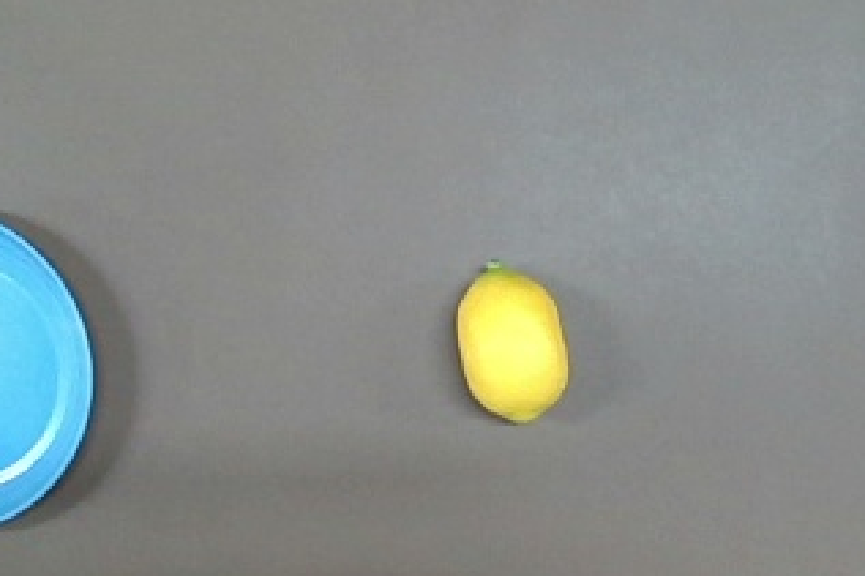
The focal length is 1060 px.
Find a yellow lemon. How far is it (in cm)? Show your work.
Pixel: (508, 315)
Edges: (495, 262), (527, 422)
Apparent size = √((527 - 495)² + (422 - 262)²) = 163 px
Physical size ≈ 9.2 cm
Depth = focal length × physical size / apparent size = 1060 × 9.2 / 163 = 59.8 cm
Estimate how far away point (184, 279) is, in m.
0.636
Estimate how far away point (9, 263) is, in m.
0.626
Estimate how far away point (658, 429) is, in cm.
63.9
